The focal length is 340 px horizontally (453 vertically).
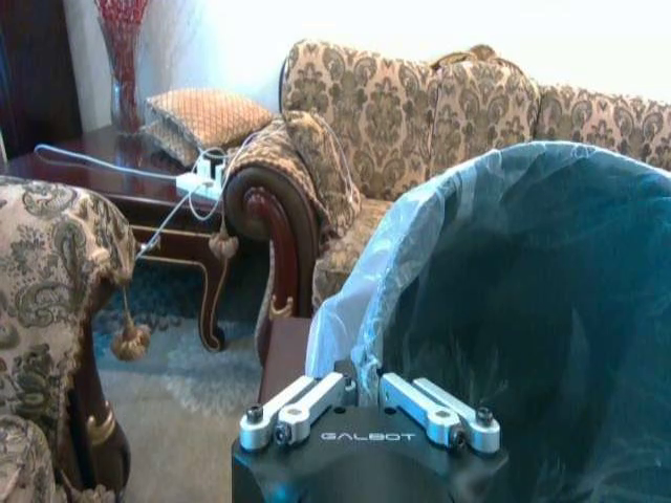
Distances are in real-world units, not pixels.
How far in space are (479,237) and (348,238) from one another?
3.354 feet

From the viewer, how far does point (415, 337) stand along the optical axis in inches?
9.27

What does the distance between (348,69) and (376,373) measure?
156.2 cm

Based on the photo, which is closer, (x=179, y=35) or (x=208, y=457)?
(x=208, y=457)

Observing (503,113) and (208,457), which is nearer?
(208,457)

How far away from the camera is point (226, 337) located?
1449 millimetres

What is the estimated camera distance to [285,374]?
626 millimetres

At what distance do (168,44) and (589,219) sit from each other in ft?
6.756

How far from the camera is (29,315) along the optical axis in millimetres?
606

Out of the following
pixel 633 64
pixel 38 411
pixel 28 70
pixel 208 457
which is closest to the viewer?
pixel 38 411

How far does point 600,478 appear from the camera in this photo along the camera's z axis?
0.244 meters

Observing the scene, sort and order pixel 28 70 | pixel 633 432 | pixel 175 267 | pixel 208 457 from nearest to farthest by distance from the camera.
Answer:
pixel 633 432
pixel 208 457
pixel 175 267
pixel 28 70

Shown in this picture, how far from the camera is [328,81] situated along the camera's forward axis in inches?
61.41

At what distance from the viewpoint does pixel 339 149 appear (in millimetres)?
1383

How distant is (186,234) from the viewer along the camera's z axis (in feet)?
3.890

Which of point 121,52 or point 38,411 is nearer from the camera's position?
point 38,411

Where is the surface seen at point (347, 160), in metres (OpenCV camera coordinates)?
(0.029, -0.335, 1.612)

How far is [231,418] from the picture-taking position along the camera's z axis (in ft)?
3.902

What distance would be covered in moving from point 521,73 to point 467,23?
0.363 metres

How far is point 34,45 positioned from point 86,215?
55.17 inches

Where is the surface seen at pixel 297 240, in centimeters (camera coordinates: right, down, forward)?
(-14.9, -3.4, 112.8)

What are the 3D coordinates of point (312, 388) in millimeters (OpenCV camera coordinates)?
(-13, 45, 151)

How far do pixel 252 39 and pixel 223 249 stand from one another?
1.057 meters
